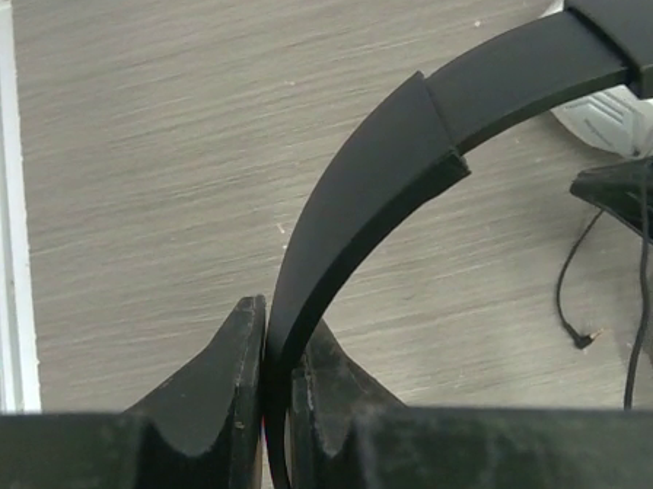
Say which is nearer to the lens: pixel (133, 125) or pixel (570, 395).
(A) pixel (133, 125)
(B) pixel (570, 395)

(B) pixel (570, 395)

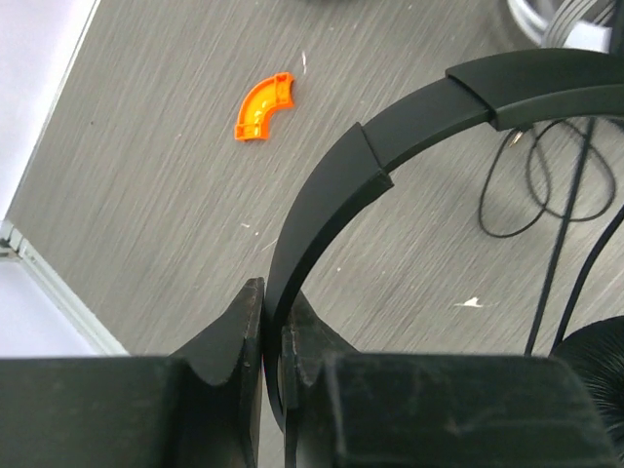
Say which is nearer to the lens: pixel (559, 165) or pixel (466, 432).
(A) pixel (559, 165)
(B) pixel (466, 432)

(B) pixel (466, 432)

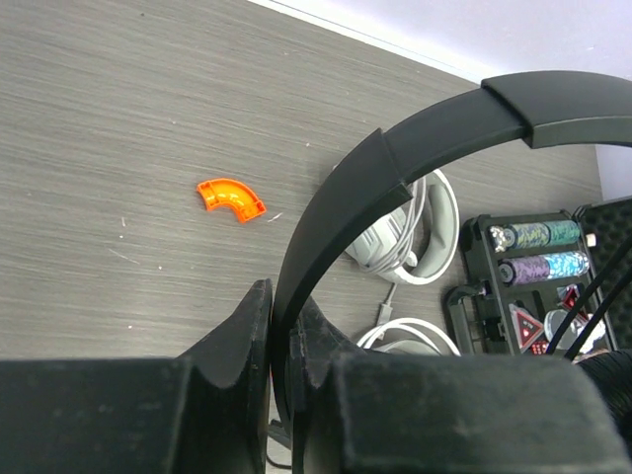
Say which is nearer to the lens: pixel (257, 366) or pixel (558, 159).
(A) pixel (257, 366)
(B) pixel (558, 159)

(A) pixel (257, 366)

